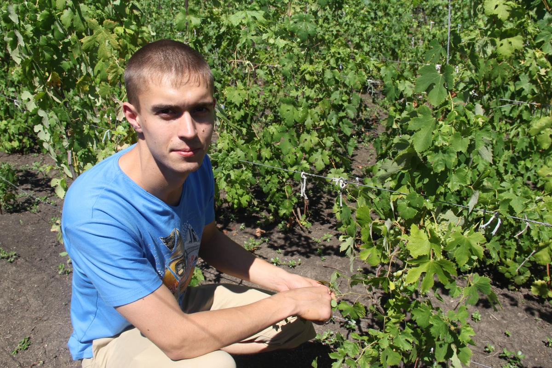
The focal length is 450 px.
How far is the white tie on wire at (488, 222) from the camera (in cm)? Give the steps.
Edge pixels: (480, 227), (495, 214)
Physical span: about 9.0 cm
Span in pixels = sqrt((495 - 480)^2 + (227 - 214)^2) = 20 px
Depth = focal length * physical span / span in pixels = 450 * 9.0 / 20 = 202.5 cm
